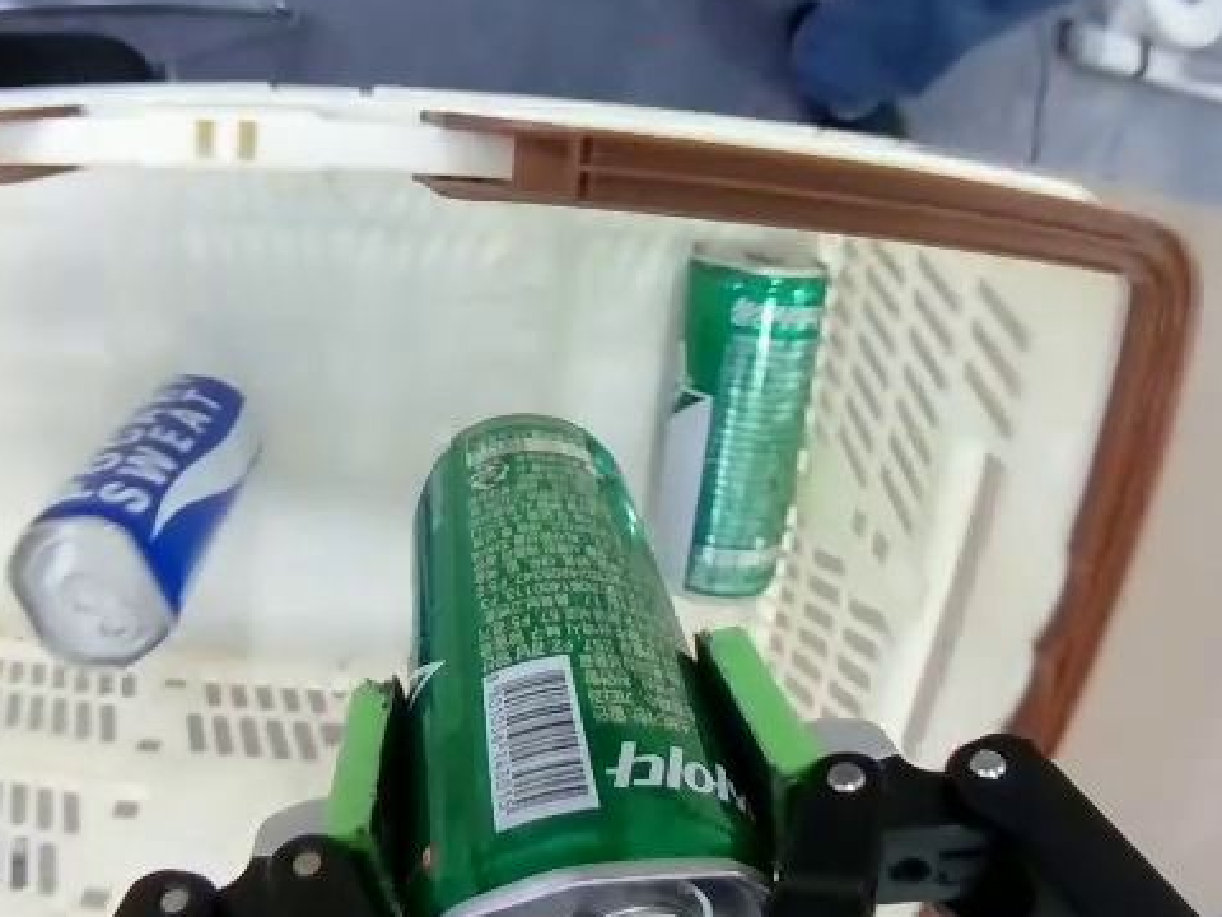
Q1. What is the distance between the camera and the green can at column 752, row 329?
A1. About 317 mm.

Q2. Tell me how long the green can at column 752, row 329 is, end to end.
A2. About 134 mm.

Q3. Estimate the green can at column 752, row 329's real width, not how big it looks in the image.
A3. About 50 mm.

